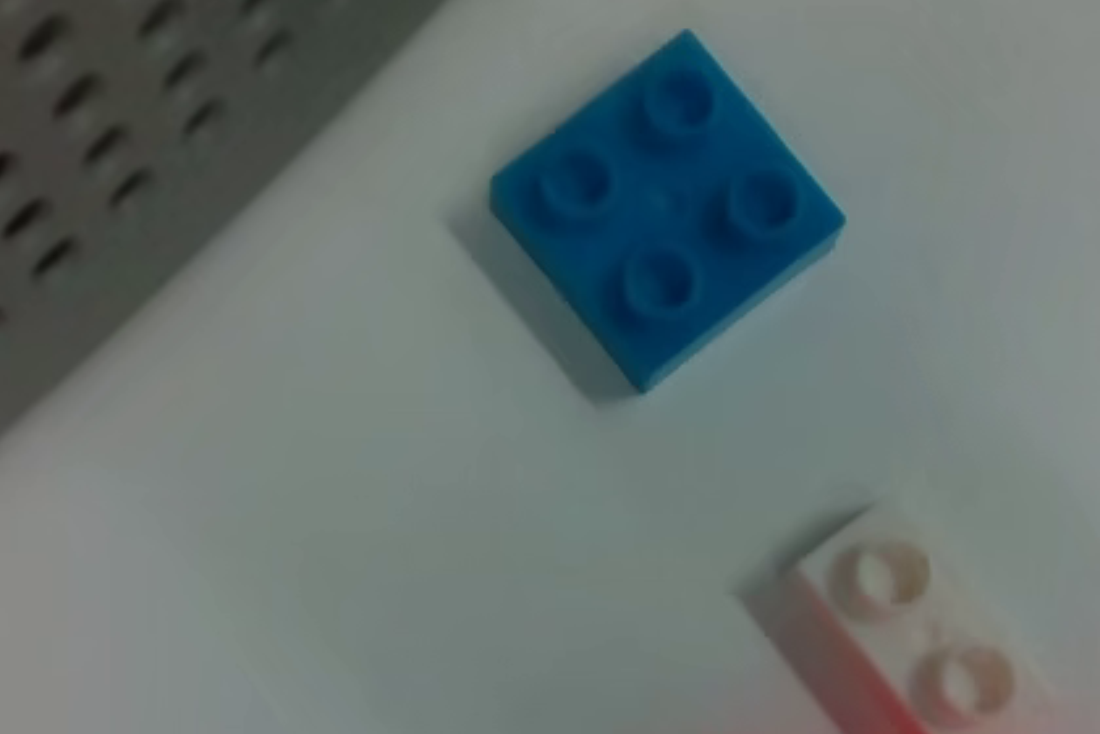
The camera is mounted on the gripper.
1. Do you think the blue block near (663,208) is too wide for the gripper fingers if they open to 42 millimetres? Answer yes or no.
no
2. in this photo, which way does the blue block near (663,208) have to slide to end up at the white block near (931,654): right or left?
right
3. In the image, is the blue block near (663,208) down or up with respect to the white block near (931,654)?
up
